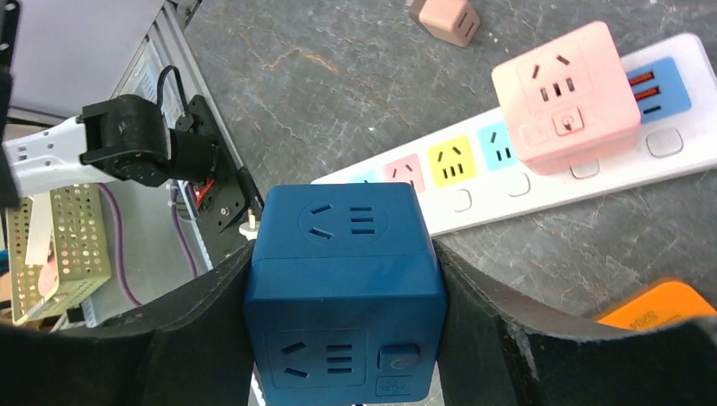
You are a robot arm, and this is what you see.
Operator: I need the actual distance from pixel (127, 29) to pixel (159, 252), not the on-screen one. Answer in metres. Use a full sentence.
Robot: From pixel (127, 29) to pixel (159, 252) it is 0.378 meters.
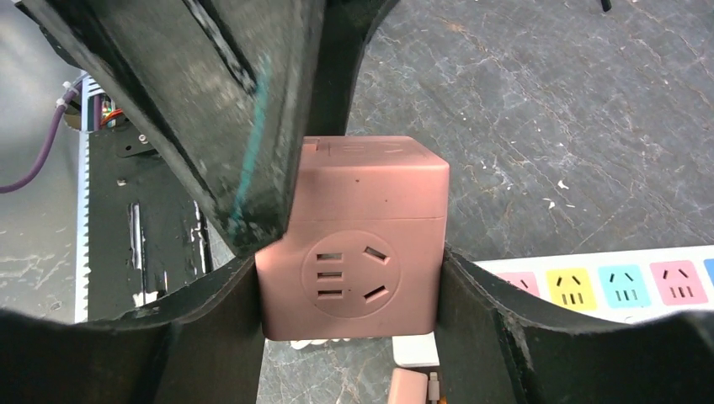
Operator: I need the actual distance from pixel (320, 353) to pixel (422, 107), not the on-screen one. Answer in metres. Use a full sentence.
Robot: From pixel (320, 353) to pixel (422, 107) it is 0.273 meters.
